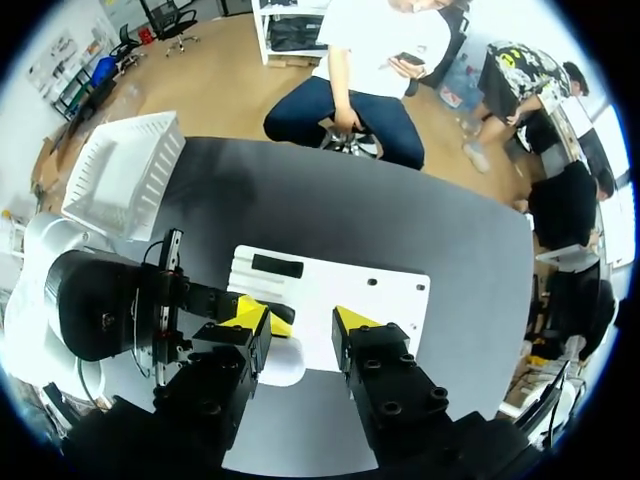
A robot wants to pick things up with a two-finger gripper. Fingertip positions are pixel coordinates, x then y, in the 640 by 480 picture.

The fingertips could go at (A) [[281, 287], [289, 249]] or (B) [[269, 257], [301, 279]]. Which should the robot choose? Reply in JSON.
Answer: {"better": "A", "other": "finger_hits_object"}

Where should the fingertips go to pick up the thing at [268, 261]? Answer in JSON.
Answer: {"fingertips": [[275, 282], [281, 252]]}

